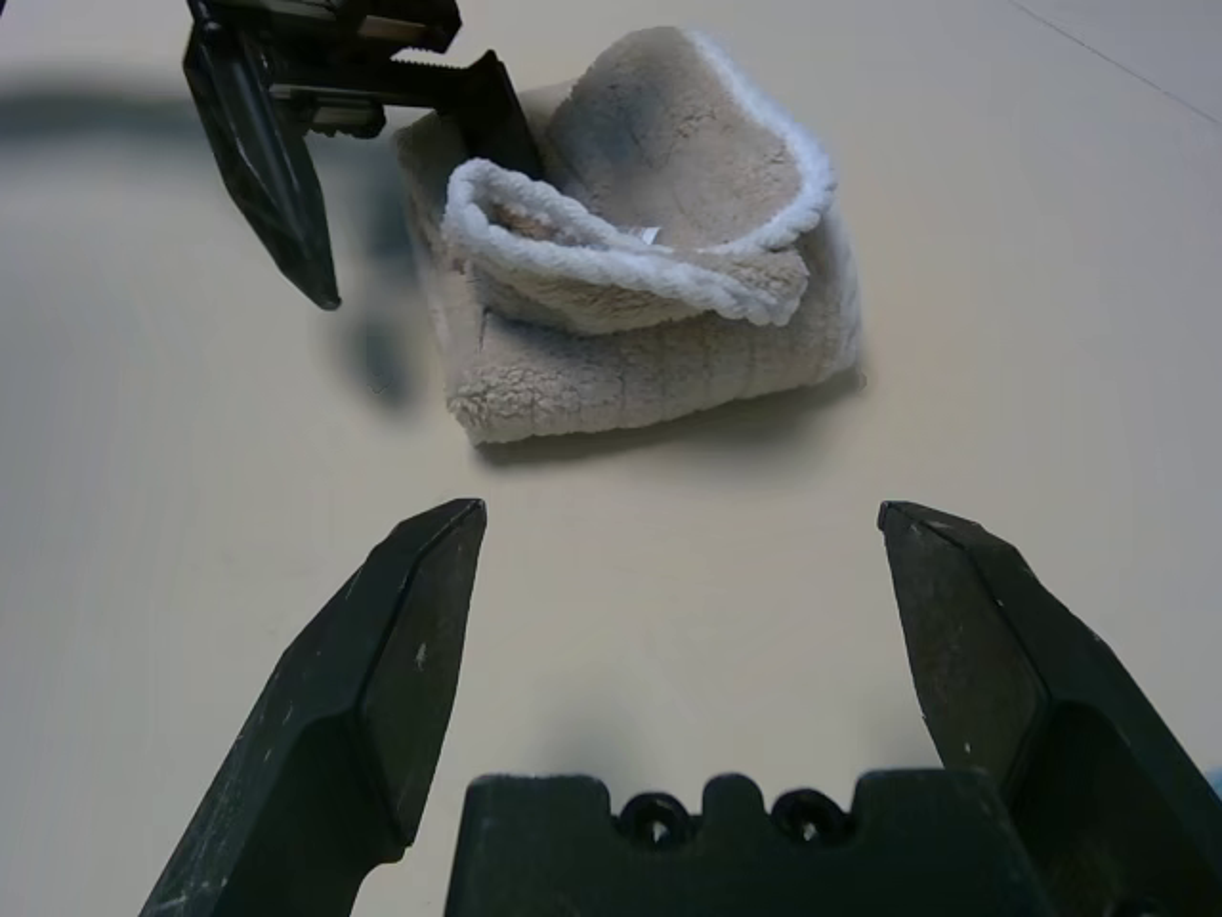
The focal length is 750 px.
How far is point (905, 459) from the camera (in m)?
0.23
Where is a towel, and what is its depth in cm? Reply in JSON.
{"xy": [673, 277], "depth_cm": 18.3}
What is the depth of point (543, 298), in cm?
19.4
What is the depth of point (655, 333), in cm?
20.7
